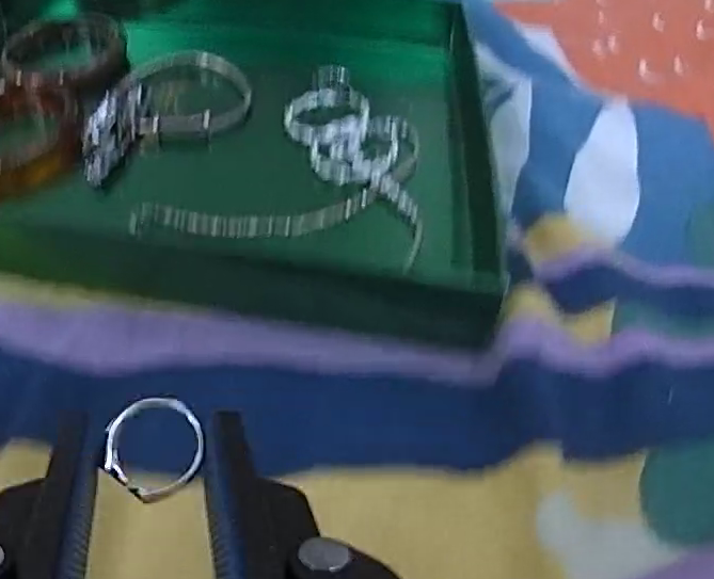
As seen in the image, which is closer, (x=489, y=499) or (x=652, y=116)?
(x=489, y=499)

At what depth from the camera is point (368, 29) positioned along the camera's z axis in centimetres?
36.0

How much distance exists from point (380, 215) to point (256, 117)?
0.281 feet

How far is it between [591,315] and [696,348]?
44 mm

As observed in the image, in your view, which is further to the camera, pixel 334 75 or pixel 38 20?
pixel 38 20

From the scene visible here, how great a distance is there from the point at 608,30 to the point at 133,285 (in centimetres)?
33.6

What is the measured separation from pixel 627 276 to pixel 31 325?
216 millimetres

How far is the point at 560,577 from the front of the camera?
15.9 cm

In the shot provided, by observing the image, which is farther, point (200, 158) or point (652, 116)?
point (652, 116)

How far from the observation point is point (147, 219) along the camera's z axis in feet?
0.813

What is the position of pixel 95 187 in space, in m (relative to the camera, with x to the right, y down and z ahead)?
(-0.110, -0.044, 0.259)

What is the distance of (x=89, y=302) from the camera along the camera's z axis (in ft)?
0.703

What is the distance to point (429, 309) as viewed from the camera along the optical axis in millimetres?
208

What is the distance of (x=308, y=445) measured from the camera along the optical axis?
19.2 centimetres

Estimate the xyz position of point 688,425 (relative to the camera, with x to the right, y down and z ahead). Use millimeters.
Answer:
(113, 44, 194)

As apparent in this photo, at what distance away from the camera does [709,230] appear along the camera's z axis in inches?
9.90

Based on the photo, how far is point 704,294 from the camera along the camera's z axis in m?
0.230
